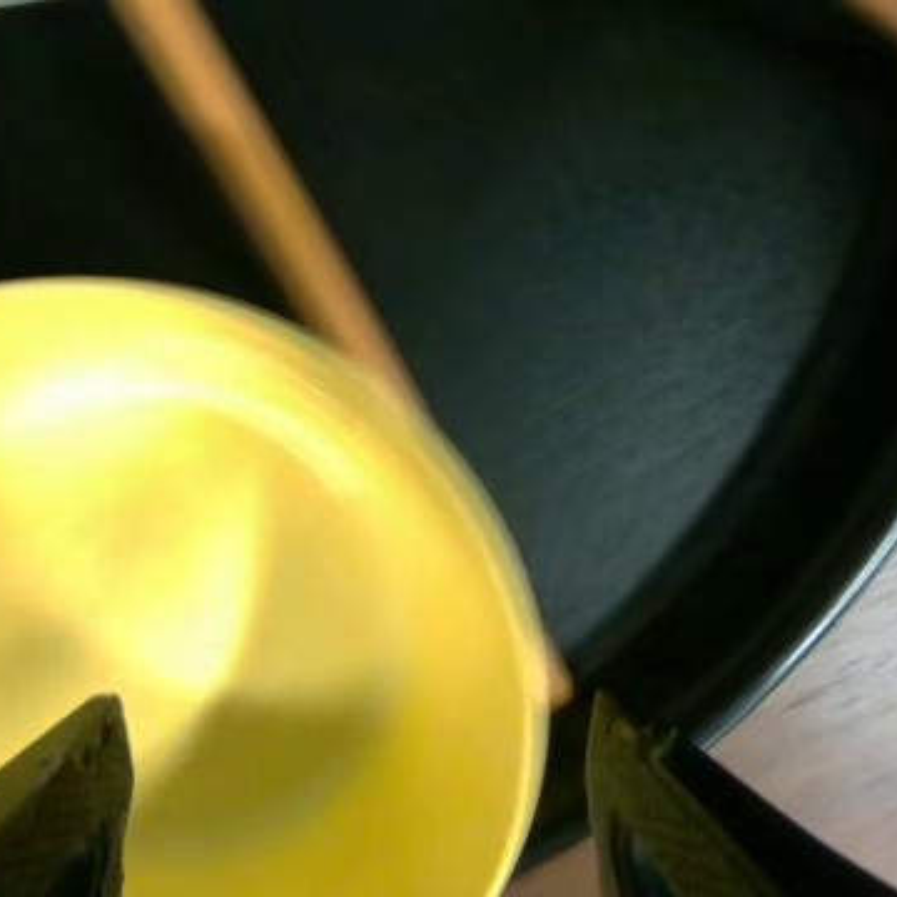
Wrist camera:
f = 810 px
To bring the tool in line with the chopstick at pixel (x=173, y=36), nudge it left.
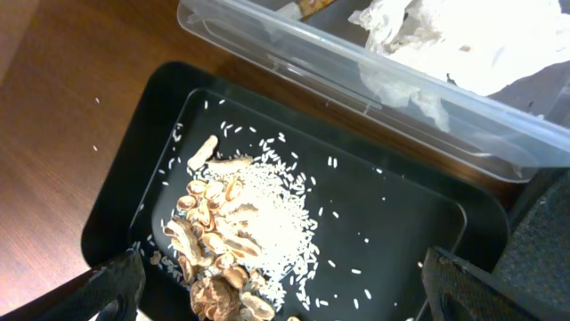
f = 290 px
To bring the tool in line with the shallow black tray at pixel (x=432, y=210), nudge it right.
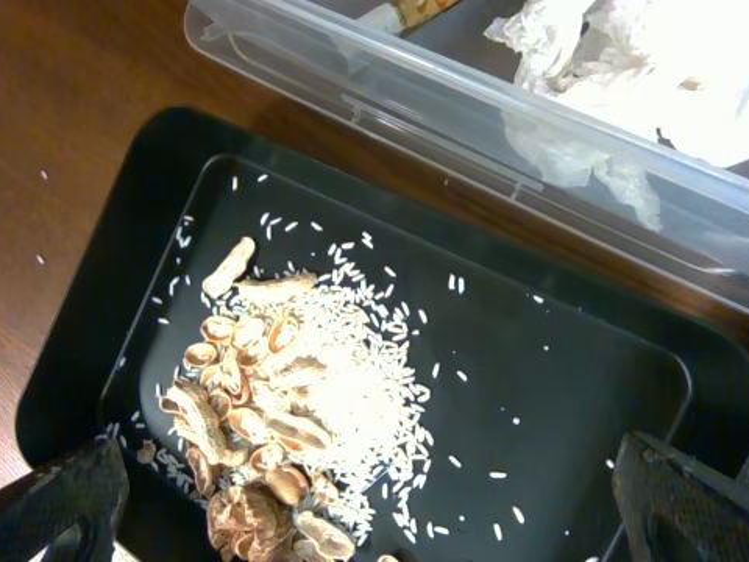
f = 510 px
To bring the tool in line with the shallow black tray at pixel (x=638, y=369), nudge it right.
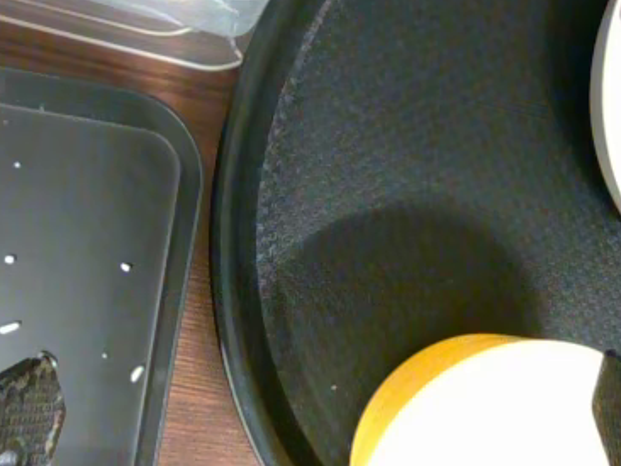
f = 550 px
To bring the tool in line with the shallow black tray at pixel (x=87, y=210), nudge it left.
